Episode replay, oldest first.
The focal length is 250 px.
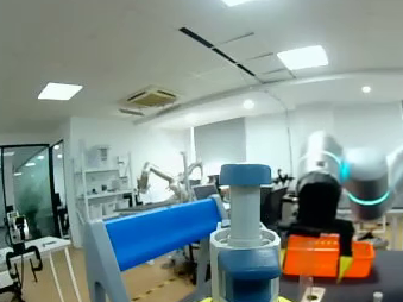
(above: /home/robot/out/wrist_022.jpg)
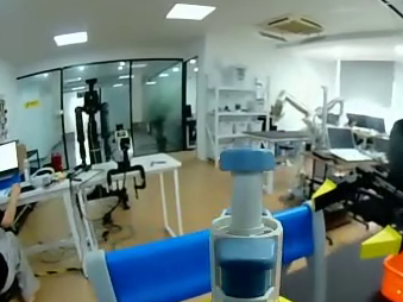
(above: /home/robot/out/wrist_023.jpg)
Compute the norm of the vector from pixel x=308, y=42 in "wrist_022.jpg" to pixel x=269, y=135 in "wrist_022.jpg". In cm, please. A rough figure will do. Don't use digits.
Three hundred seventeen centimetres.
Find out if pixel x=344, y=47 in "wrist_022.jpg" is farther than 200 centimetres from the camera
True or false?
True.
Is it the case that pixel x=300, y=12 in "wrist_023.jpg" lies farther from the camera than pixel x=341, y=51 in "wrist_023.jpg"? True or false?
False.
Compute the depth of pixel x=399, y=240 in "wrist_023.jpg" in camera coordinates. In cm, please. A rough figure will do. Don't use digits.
Sixteen centimetres.
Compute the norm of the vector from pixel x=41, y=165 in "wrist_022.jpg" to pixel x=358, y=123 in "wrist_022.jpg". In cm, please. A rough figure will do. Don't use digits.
Seven hundred eleven centimetres.
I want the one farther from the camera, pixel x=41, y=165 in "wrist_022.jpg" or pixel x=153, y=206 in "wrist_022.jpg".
Pixel x=41, y=165 in "wrist_022.jpg".
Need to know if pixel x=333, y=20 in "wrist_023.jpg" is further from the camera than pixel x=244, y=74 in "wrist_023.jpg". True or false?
False.
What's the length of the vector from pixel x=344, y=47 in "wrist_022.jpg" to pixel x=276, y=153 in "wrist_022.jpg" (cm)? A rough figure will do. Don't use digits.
Three hundred twenty-six centimetres.
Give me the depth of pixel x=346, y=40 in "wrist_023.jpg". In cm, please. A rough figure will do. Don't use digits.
Three hundred sixty-one centimetres.
